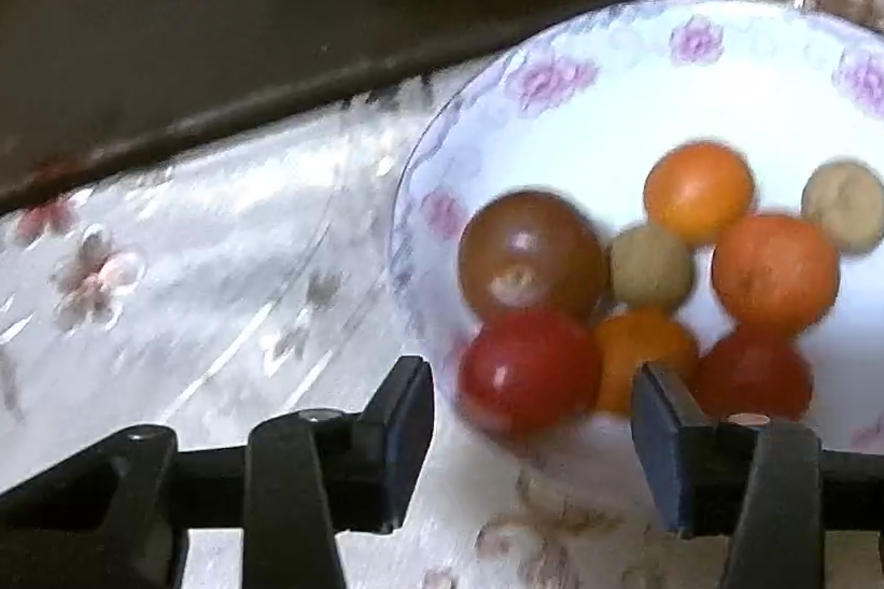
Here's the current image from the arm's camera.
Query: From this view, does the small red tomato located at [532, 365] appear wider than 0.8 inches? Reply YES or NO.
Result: YES
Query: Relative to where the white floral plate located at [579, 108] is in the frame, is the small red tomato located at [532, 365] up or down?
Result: down
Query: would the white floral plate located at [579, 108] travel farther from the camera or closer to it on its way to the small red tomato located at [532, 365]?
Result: closer
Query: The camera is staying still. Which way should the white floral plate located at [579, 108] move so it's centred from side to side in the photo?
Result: left
